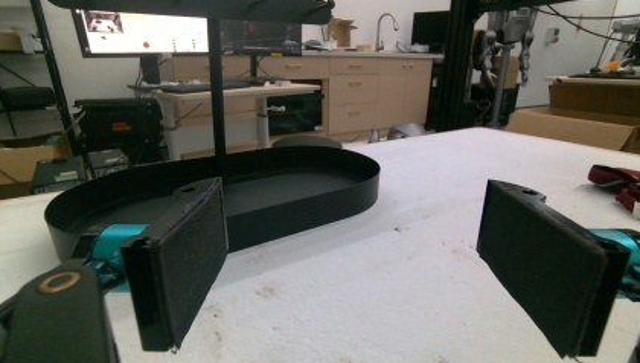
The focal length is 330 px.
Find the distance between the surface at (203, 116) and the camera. 2094mm.
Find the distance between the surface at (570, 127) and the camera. 889mm.
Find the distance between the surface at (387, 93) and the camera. 2677mm.
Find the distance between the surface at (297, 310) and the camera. 193mm.
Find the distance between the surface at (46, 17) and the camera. 2306mm.
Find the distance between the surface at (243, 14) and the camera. 317mm.
